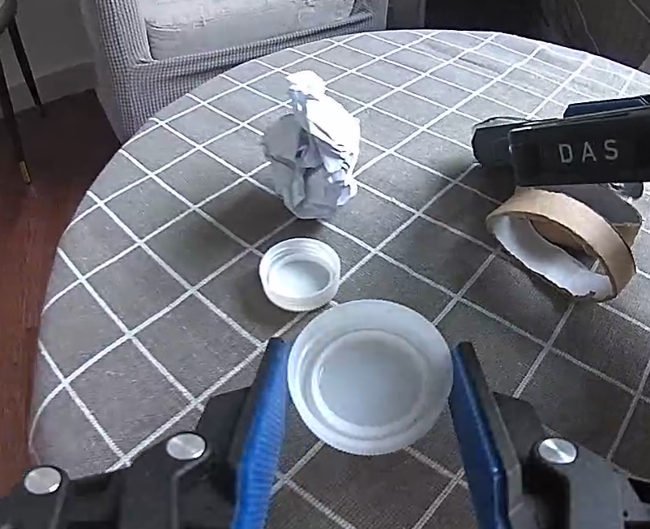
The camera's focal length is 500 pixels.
Which one is closer up, the small white cap at (299, 273) or the spot at (619, 139)?
1: the spot at (619, 139)
2: the small white cap at (299, 273)
Answer: 1
How far off is the spot at (90, 84) from whoever took this picture?
1: 689.1 cm
2: 143.0 cm
3: 313.9 cm
Answer: 2
How far back from the lens is the large white plastic lid at (370, 376)?
1: 52.5 cm
2: 108.9 cm
3: 25.4 cm
4: 12.2 cm
Answer: 4
Report the depth difference of the spot at (59, 10) with respect to the spot at (360, 415).
1: 206.5 cm
2: 385.3 cm
3: 110.7 cm
Answer: 3
Please determine whether the spot at (109, 189) is closer to the camera than the spot at (566, 239).
1: No
2: Yes
Answer: 1
Is the spot at (19, 113) further away from the camera than the crumpled white paper ball at (315, 159)?
1: Yes
2: No
Answer: 1
Length of the straight line joining the spot at (90, 84) and the small white cap at (299, 273)?
1: 288.2 cm
2: 156.0 cm
3: 532.4 cm
Answer: 2
